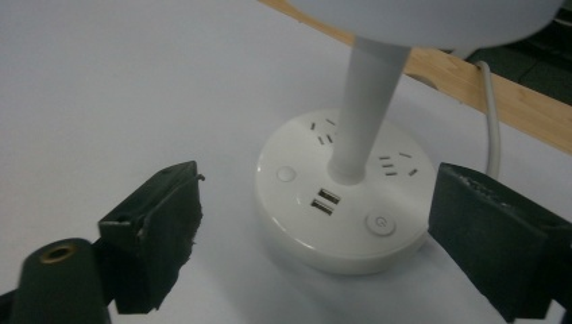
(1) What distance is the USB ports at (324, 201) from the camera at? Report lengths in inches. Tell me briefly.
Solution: About 6.9 inches from the camera.
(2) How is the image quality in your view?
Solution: Slightly soft and grainy, with dull lighting.
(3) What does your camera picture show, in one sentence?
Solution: It shows a white, lamp-like device with sockets, USB ports and buttons on its round base, standing on a white surface between my gripper fingers.
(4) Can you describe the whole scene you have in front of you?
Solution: A white device with a round base and an upright post stands on a white surface, and its base has power sockets, two USB ports and round buttons. My dark gripper fingers are on either side of it. Behind it are a light wooden strip and a pale cable.
